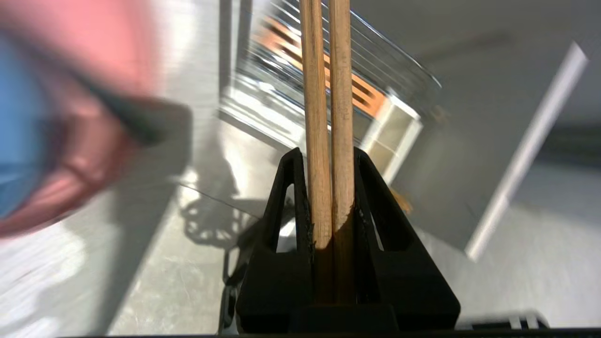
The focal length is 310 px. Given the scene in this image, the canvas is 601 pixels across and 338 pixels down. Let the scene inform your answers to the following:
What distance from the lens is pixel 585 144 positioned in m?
0.684

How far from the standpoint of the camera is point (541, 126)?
384 millimetres

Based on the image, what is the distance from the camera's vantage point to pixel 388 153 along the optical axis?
22.41 inches

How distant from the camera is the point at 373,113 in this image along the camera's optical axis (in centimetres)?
54.9

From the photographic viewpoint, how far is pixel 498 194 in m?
0.385

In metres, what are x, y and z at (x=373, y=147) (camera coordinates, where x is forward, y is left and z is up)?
(0.560, -0.136, 0.047)

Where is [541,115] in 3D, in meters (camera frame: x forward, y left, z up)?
(0.382, -0.306, 0.073)

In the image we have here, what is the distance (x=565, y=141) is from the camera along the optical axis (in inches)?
28.58

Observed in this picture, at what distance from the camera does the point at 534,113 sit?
1.274ft

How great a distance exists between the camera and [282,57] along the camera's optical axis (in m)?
0.512
